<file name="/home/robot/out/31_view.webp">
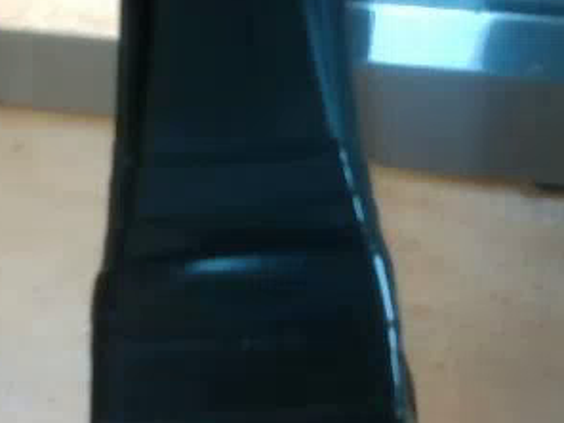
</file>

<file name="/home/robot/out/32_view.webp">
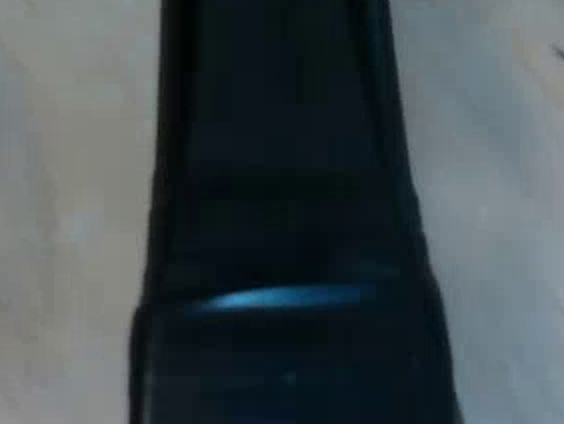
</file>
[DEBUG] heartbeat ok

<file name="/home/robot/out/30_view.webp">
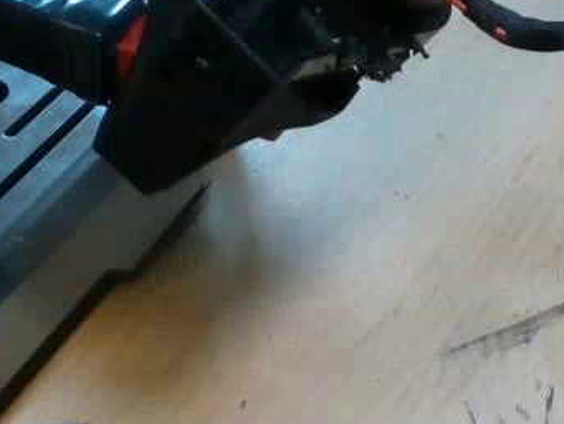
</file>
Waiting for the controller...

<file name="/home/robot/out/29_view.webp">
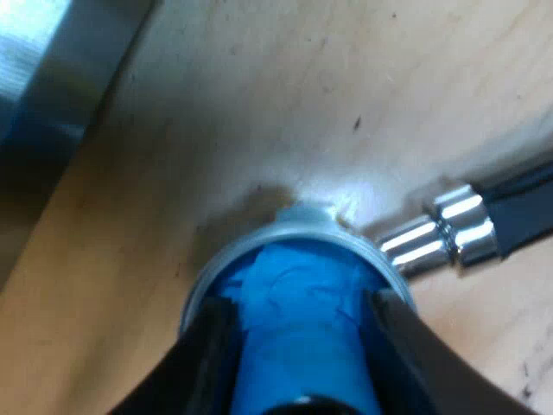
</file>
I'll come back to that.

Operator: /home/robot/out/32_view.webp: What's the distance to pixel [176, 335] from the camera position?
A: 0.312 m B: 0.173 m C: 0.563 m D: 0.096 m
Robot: D
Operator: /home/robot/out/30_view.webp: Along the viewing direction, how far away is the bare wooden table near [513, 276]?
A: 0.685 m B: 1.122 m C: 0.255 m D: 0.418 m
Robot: D
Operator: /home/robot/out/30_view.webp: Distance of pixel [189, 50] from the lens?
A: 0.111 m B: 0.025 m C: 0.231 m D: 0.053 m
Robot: C
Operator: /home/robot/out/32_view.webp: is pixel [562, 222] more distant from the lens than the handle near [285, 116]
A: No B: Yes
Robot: B
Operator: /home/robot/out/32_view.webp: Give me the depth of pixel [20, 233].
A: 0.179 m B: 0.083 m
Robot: A
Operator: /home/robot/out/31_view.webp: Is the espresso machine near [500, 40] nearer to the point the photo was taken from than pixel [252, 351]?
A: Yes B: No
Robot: B
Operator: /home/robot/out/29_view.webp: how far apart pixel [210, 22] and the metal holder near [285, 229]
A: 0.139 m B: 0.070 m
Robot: B
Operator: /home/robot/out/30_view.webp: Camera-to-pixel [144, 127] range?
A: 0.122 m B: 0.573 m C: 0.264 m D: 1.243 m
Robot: C
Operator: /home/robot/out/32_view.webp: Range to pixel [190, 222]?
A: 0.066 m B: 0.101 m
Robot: B
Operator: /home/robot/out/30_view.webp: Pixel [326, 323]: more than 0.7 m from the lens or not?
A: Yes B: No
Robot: B
